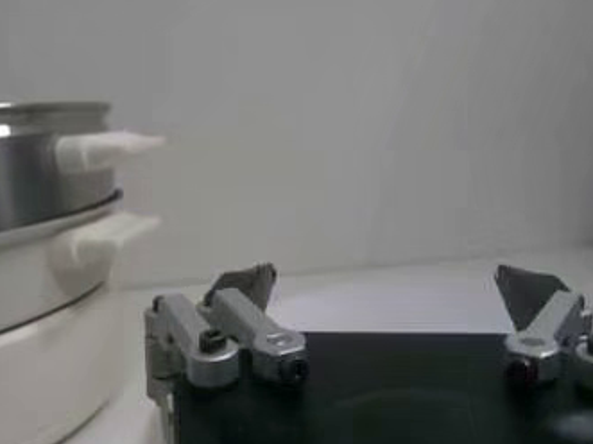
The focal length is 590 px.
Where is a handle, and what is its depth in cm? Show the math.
Position in the image: (88, 153)
Endpoints: (56, 156), (158, 146)
Span in the image = √((158 − 56)² + (156 − 146)²) = 102 px
Real span ≈ 6.7 cm
Distance from the camera = focal length × real span ÷ span in the image = 590 × 6.7 ÷ 102 = 38.8 cm
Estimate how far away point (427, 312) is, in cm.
57.3
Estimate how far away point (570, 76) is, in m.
0.739
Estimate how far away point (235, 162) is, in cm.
71.3
